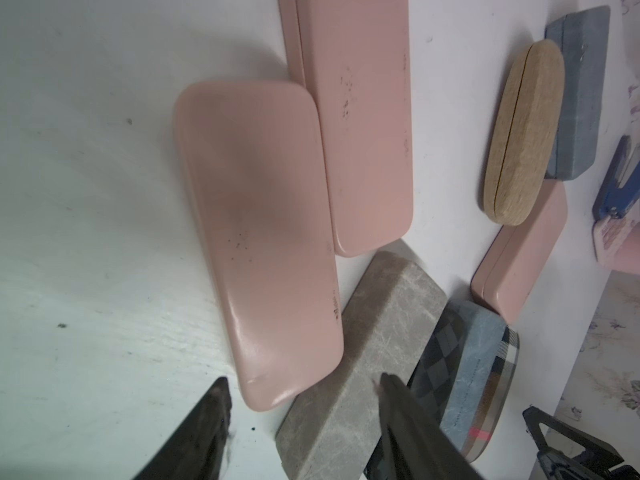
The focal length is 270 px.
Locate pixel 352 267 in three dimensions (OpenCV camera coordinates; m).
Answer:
(0.025, 0.020, 0.210)

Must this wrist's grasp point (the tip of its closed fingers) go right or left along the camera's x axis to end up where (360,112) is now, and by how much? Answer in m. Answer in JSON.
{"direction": "right", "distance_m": 0.026}

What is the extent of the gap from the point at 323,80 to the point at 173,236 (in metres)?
0.11

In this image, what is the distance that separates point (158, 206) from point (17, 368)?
0.295 feet

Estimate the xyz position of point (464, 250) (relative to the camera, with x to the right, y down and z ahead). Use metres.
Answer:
(0.151, 0.010, 0.288)

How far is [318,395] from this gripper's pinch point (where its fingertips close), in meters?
0.11

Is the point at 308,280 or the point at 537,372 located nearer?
the point at 308,280

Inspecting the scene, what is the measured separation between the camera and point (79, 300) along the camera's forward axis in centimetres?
12.2

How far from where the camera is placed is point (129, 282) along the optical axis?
131 millimetres

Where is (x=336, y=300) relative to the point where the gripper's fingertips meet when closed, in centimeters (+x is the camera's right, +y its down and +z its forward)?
(1.3, -1.3, 7.8)

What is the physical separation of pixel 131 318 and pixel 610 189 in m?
0.71

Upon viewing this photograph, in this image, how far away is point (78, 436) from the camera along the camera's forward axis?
134 millimetres

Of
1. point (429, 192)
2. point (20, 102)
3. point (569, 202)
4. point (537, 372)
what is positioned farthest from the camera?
point (537, 372)

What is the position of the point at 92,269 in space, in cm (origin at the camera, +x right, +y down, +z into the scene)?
(-10.7, 1.3, 12.3)

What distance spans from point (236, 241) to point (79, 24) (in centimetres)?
10.5

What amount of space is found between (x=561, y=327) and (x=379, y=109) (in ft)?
1.92

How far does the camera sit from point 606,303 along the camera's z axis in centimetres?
69.9

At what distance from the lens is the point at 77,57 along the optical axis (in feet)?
0.35

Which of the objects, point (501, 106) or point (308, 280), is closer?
point (308, 280)

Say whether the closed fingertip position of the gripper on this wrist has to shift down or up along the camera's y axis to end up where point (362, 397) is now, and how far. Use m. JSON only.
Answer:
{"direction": "down", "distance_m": 0.057}

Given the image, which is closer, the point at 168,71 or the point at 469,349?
the point at 168,71

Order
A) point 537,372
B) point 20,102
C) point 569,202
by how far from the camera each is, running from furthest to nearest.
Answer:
1. point 537,372
2. point 569,202
3. point 20,102

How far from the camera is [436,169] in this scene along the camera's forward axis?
240mm

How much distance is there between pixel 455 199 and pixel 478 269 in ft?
0.30

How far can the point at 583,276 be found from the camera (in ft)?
1.74

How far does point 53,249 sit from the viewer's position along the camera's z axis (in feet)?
0.37

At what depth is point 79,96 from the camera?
11.0 centimetres
